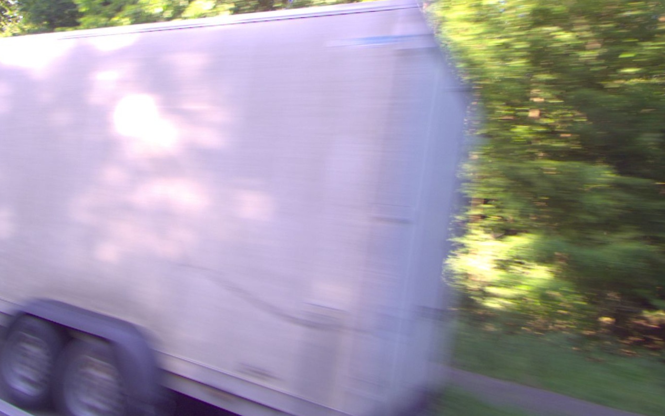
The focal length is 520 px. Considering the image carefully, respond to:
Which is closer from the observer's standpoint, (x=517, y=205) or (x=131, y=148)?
(x=131, y=148)

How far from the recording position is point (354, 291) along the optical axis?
2.82 meters

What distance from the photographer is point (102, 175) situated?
3.73 m

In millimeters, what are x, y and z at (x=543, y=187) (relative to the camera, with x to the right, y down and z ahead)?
(3257, -300, 8565)

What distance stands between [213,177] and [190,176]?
19 centimetres

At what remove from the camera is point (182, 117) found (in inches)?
138

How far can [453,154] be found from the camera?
3.82 metres

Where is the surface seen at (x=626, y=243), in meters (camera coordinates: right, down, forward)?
(4.48, 0.53, 8.56)

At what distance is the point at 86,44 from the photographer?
402cm

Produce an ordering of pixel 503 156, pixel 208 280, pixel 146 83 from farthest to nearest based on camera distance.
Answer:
pixel 503 156 → pixel 146 83 → pixel 208 280

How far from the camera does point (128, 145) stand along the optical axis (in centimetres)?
367

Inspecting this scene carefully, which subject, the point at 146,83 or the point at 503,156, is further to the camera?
the point at 503,156

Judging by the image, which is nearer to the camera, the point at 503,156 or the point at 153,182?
the point at 153,182

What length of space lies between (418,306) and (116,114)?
100 inches

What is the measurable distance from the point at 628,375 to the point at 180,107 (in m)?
7.59

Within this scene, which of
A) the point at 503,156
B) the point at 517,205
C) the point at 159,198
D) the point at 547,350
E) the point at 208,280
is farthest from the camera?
the point at 503,156

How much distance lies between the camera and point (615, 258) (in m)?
8.58

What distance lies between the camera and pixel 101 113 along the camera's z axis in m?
3.82

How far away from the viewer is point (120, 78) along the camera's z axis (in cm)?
380

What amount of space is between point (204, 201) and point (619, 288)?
31.7ft

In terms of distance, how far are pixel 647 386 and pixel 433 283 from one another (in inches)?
209

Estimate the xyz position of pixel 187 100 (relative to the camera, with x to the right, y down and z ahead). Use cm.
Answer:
(-100, -71, 349)

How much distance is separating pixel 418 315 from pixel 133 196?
82.9 inches
